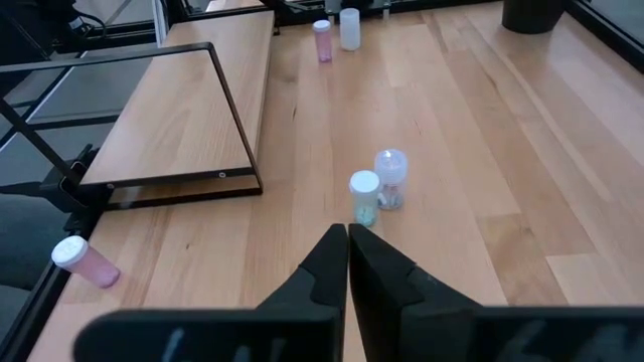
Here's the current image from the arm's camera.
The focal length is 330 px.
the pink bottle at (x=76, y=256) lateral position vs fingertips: left 22.7 cm
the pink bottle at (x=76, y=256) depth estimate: 28.4 cm
